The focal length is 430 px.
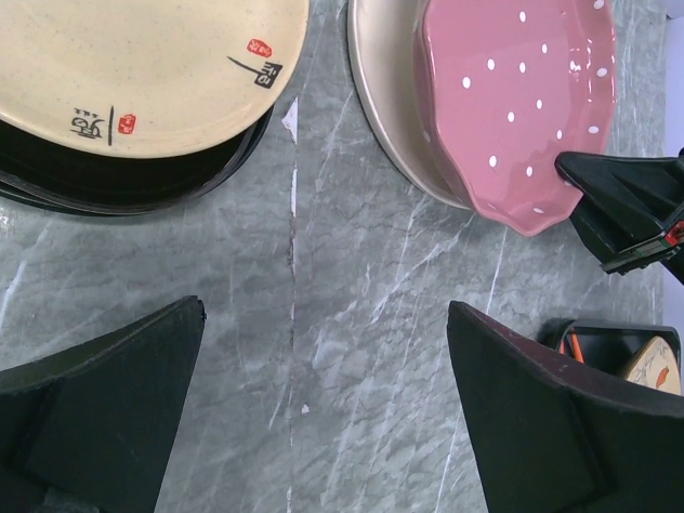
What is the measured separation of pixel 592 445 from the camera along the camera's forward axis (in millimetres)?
62

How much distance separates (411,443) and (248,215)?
0.192 meters

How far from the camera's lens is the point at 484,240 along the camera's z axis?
13.31 inches

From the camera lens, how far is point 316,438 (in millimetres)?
243

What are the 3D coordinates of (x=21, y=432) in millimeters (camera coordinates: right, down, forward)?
(-50, 28, 65)

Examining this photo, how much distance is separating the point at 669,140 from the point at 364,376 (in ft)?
2.042

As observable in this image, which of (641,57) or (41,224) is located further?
(641,57)

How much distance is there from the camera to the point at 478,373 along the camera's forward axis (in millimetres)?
114

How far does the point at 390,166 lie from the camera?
27.7cm

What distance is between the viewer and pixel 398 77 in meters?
0.267

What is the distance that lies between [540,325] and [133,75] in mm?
374

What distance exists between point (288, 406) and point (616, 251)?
0.835ft

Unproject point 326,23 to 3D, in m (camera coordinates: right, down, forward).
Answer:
(-0.009, -0.137, 0.247)

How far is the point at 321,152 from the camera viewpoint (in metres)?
0.245

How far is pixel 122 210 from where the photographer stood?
0.509 feet

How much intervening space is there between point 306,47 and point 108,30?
0.110 m

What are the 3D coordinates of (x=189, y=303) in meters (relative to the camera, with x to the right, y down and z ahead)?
(-0.049, 0.015, 0.137)

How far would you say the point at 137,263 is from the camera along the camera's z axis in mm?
187

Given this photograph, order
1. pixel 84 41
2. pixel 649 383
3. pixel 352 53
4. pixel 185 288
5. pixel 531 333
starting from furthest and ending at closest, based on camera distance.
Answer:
pixel 649 383, pixel 531 333, pixel 352 53, pixel 185 288, pixel 84 41

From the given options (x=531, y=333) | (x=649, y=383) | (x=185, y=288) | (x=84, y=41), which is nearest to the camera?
(x=84, y=41)

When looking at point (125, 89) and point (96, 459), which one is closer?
point (96, 459)

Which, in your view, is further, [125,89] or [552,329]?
[552,329]

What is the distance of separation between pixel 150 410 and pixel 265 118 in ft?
0.446
